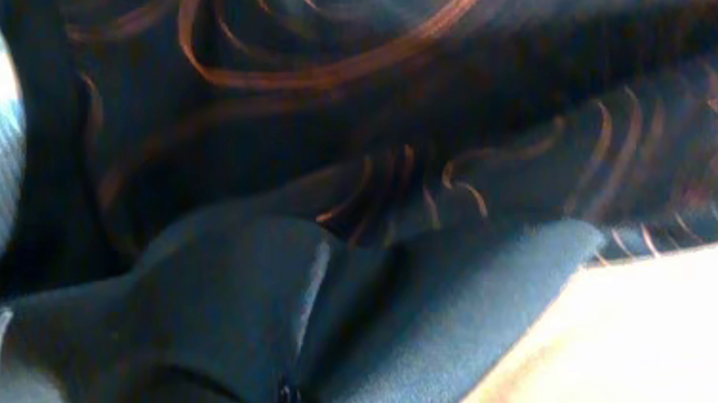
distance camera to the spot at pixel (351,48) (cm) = 21.5
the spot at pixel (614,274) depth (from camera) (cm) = 30.0
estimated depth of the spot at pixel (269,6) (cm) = 19.7
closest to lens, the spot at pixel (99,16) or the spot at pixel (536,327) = spot at pixel (99,16)
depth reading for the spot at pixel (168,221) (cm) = 19.7
